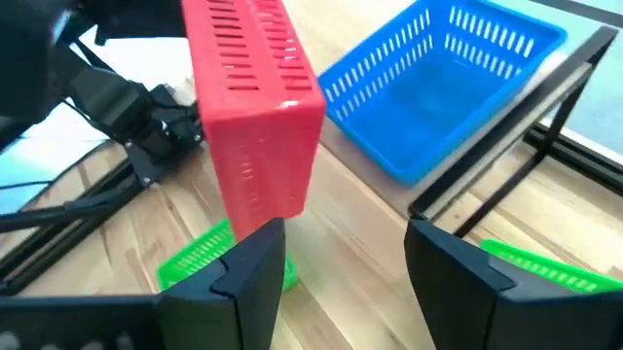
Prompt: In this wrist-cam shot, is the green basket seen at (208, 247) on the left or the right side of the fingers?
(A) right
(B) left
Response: B

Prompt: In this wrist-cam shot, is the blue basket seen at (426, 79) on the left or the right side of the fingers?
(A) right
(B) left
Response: A

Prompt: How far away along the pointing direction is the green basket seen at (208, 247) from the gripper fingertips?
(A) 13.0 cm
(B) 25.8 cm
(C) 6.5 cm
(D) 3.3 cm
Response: B

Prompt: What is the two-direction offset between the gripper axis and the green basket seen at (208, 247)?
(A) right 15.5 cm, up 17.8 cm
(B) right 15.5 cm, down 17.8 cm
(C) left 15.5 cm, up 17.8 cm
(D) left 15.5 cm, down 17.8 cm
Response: D

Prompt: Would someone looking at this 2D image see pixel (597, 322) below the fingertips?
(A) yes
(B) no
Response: A

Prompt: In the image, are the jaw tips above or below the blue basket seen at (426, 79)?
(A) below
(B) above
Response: A

